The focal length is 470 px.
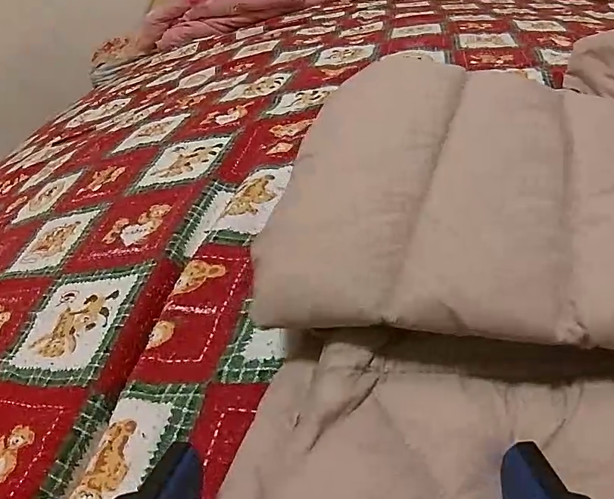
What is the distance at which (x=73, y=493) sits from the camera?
153mm

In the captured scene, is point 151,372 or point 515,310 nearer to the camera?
point 515,310

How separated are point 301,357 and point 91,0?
212.9 centimetres

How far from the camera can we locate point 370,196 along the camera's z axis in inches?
5.92

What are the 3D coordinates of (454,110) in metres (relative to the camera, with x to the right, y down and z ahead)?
(0.059, -0.059, 0.181)

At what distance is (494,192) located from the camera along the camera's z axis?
0.463 feet

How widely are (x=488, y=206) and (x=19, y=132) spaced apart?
214.6cm

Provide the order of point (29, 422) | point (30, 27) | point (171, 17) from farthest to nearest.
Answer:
point (30, 27) > point (171, 17) > point (29, 422)

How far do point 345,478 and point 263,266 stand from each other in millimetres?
70

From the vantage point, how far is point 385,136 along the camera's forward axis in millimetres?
171

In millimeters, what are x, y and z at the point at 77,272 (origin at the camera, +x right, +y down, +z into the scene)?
(-160, 11, 298)

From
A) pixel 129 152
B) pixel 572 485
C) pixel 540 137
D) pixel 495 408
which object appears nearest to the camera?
pixel 572 485

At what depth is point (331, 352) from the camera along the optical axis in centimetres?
13.1

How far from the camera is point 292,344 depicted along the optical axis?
0.482 feet

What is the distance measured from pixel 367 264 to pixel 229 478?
2.79 inches

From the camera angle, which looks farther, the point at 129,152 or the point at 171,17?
the point at 171,17

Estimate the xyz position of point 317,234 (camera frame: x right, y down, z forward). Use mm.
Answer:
(3, -5, 145)

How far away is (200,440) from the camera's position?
15.9cm

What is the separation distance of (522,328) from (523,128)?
93 millimetres

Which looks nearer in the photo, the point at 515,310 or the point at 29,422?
the point at 515,310

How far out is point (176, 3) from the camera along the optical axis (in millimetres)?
1246

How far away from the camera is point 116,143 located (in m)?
0.52

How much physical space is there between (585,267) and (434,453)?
0.220 feet
